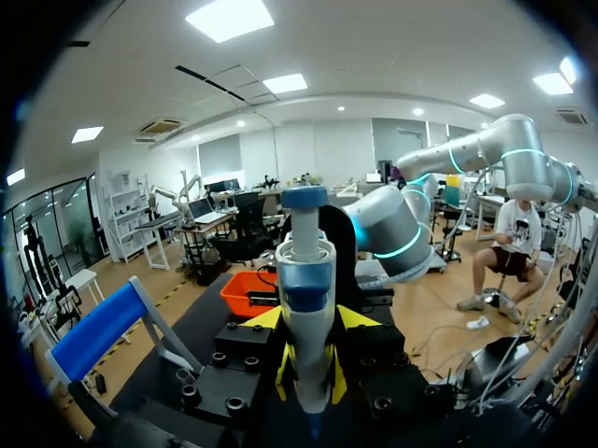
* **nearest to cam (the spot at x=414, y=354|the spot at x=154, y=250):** The spot at x=414, y=354.
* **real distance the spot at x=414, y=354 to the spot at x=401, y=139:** 5.13 m.
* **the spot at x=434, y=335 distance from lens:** 1.13 m.
